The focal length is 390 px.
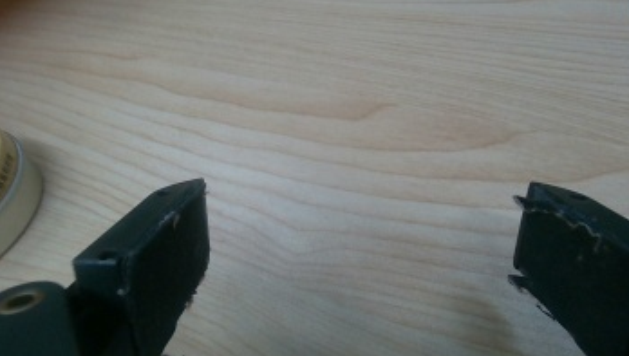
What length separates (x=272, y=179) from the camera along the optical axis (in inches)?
5.78

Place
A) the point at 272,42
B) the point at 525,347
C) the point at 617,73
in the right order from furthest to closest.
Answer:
the point at 272,42
the point at 617,73
the point at 525,347

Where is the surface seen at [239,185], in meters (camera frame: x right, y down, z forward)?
(-0.028, 0.003, 0.148)

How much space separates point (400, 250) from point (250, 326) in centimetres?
5.1

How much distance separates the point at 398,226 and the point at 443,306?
0.029 meters

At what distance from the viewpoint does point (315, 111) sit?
0.167 m

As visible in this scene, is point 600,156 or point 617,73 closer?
point 600,156

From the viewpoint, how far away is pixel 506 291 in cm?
11.1

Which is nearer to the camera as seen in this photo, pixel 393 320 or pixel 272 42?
pixel 393 320

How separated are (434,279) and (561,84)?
4.12 inches

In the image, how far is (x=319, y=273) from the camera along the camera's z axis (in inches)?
4.80

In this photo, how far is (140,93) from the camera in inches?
7.46

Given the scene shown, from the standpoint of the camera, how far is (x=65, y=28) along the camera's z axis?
0.777 ft

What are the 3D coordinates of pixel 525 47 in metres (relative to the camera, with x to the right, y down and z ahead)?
(0.095, -0.059, 0.176)

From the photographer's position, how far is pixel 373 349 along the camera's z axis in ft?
0.350

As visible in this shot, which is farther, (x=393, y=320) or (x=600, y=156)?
(x=600, y=156)

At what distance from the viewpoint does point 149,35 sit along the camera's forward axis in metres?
0.220

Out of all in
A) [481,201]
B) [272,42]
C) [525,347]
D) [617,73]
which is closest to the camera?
[525,347]

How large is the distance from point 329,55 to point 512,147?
9.3 cm

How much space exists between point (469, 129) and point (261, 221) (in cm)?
8.6

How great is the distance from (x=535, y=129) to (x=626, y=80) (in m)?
0.048

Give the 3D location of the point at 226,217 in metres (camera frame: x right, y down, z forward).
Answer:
(-0.031, 0.014, 0.139)

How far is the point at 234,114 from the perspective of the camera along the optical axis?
0.172m
